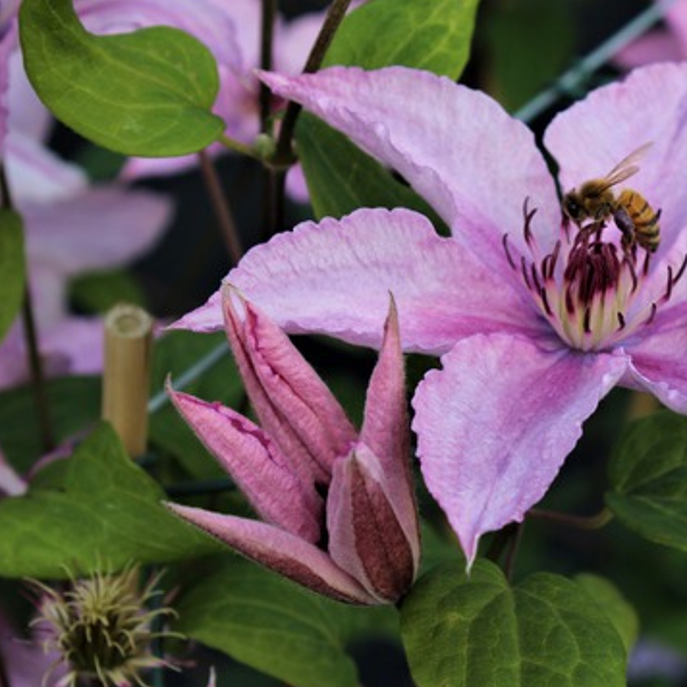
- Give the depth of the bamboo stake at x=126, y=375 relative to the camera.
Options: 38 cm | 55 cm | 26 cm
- 38 cm
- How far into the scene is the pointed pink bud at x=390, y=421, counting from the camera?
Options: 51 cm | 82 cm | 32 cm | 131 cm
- 32 cm
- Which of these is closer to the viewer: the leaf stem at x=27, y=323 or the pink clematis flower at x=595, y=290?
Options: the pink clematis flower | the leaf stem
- the pink clematis flower
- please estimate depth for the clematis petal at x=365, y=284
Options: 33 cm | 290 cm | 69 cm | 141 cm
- 33 cm
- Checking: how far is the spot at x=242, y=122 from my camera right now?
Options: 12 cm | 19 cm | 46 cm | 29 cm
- 46 cm
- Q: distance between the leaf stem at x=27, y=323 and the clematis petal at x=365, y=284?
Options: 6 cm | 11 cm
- 11 cm
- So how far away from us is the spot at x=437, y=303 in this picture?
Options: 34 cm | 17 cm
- 34 cm
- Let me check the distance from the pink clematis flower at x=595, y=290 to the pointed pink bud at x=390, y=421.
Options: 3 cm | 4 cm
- 4 cm
